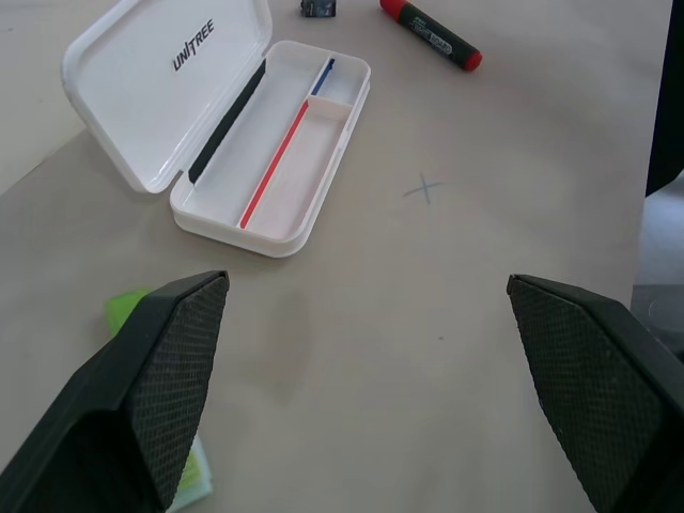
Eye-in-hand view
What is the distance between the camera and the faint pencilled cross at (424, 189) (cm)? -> 26.4 cm.
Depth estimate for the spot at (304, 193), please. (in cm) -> 25.9 cm.
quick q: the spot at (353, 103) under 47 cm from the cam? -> Yes.
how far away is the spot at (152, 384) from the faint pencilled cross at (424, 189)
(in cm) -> 22.6 cm.
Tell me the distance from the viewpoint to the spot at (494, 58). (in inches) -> 13.8 in.
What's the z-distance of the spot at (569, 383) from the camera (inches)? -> 3.0 in.
